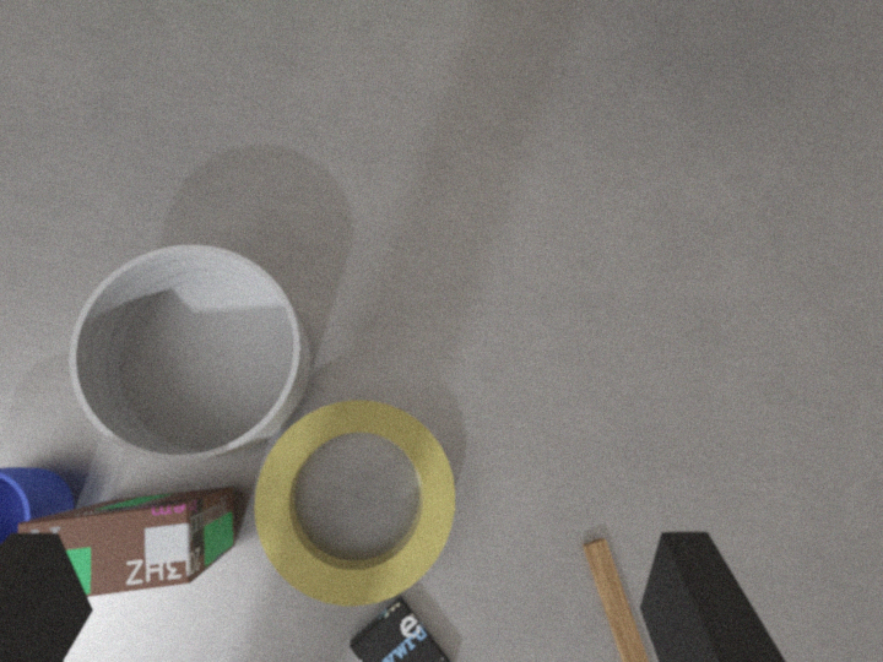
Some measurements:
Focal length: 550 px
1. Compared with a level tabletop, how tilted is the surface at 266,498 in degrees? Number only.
0
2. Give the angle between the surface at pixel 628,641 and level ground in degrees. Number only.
0
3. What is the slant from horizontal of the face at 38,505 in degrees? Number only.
89
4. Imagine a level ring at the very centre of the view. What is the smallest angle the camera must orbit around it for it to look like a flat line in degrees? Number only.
77
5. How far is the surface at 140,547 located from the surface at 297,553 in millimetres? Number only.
87
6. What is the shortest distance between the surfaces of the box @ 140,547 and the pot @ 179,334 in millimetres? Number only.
18
